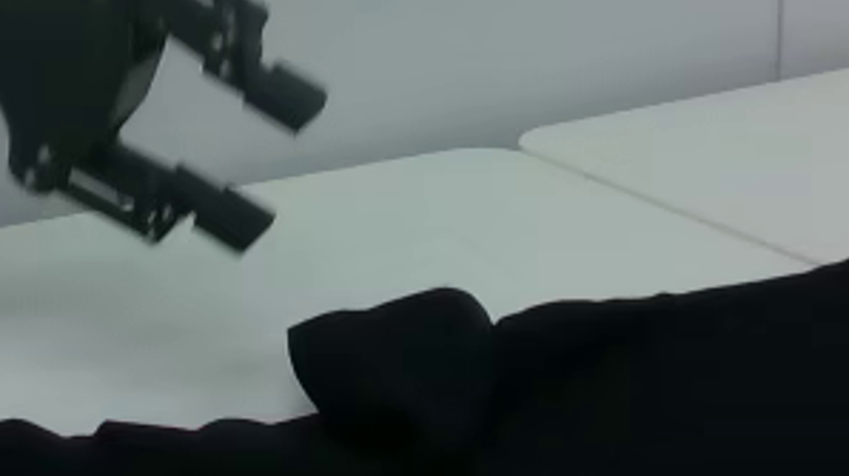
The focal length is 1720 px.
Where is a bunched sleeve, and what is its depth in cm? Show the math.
Position in the image: (403, 352)
Edges: (311, 400), (489, 360)
Size in pixels = √((489 − 311)² + (400 − 360)²) = 182 px
Actual size ≈ 6.2 cm
Depth = focal length × actual size / size in pixels = 1720 × 6.2 / 182 = 58.6 cm
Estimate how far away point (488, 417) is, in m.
0.540
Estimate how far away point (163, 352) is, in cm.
63.5
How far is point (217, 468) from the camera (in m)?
0.508
